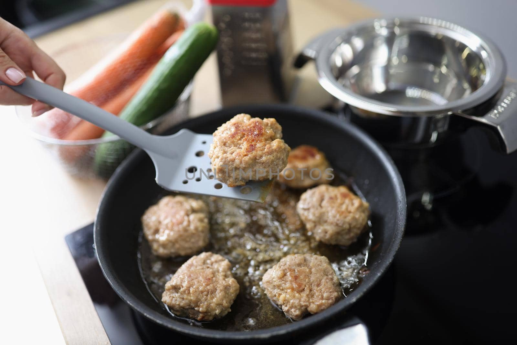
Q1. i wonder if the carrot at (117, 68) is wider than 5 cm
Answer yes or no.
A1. no

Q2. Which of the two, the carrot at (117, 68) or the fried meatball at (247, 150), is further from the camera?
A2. carrot

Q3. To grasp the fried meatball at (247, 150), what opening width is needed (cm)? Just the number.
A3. 5.7

